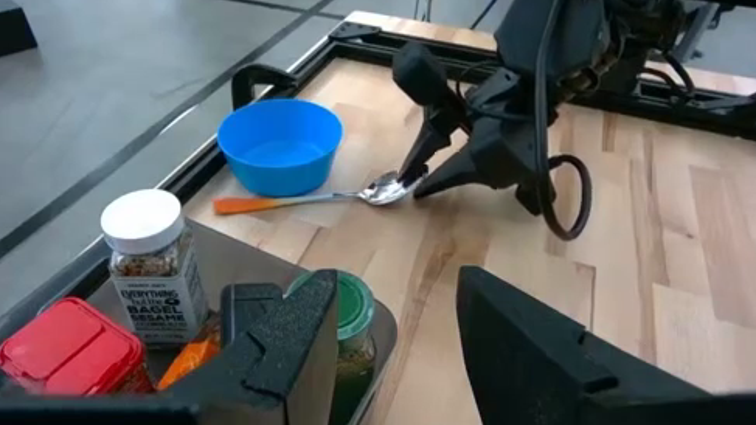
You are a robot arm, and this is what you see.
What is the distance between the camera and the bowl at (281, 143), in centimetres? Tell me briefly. Looks like 52.9 cm.
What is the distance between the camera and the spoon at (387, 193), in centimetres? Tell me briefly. Looks like 47.4 cm.
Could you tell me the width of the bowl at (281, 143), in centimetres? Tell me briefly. Around 11.3 cm across.
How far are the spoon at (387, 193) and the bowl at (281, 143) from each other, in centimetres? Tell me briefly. Estimated: 13.1 cm.
